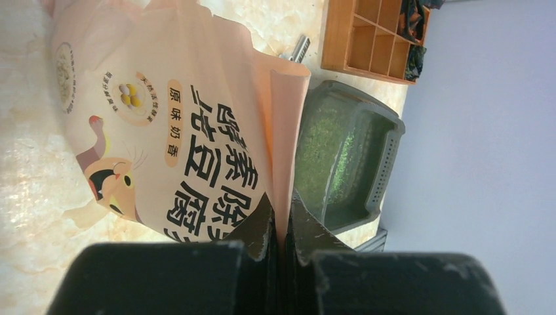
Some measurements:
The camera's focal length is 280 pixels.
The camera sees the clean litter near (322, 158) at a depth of 396 mm.
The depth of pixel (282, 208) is 101 mm.
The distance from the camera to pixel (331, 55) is 488 mm.
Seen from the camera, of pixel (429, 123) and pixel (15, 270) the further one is pixel (429, 123).
